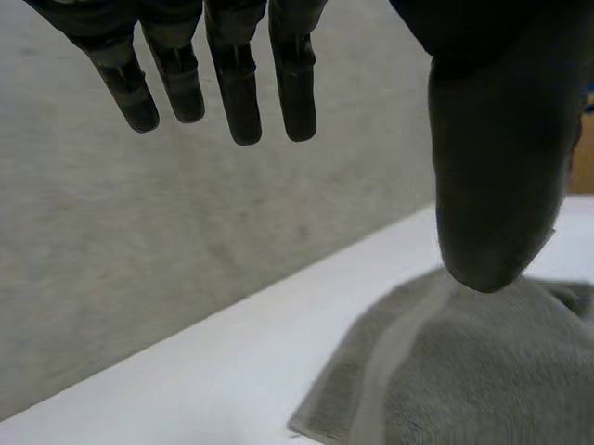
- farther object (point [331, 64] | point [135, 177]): point [331, 64]
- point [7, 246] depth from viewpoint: 51.6 cm
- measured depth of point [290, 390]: 39.1 cm
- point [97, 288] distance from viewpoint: 57.7 cm
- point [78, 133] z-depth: 55.2 cm
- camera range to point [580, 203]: 67.0 cm
